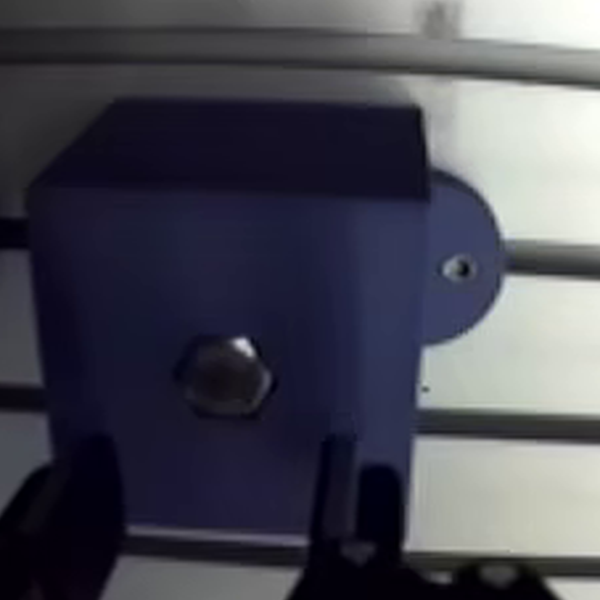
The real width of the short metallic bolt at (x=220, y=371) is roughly 1.8 cm.
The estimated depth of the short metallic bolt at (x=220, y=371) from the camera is 19.0 cm.
